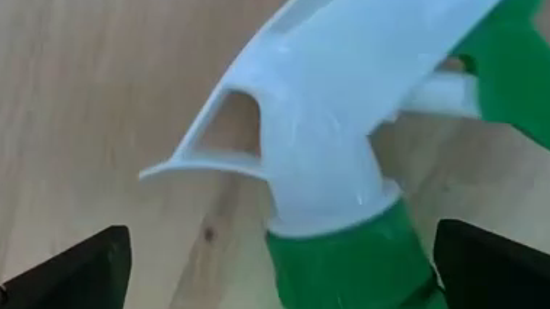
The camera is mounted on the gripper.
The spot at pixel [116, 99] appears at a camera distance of 107mm.
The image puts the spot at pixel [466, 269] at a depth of 97mm.
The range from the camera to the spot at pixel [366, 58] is 88mm.
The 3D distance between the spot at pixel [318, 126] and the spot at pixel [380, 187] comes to 19mm.
